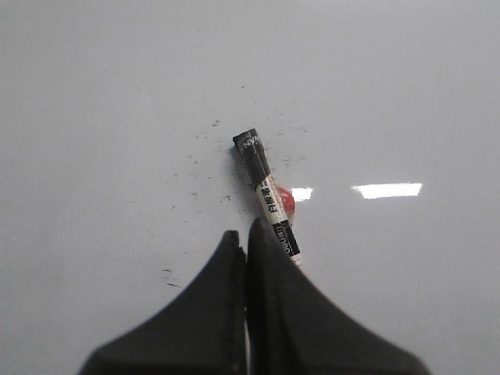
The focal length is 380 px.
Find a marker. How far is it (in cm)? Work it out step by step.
Pixel: (248, 144)
Endpoints: (261, 203), (279, 195)
Size in the image = sqrt((279 - 261)^2 + (203 - 195)^2) = 20 px
Physical size ≈ 1.7 cm
Depth = focal length * physical size / size in the image = 380 * 1.7 / 20 = 32.3 cm
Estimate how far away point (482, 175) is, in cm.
32.9
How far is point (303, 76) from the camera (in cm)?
34.9
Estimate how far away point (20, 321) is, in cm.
33.3
